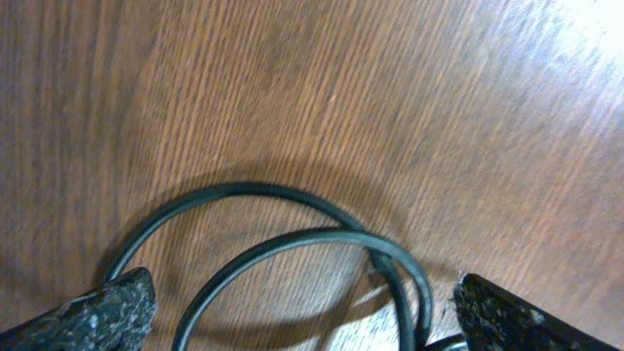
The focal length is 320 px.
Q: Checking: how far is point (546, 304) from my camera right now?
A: 13.9cm
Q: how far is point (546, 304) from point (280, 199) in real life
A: 12.7cm
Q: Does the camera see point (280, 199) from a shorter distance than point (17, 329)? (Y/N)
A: N
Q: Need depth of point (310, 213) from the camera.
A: 12.5cm
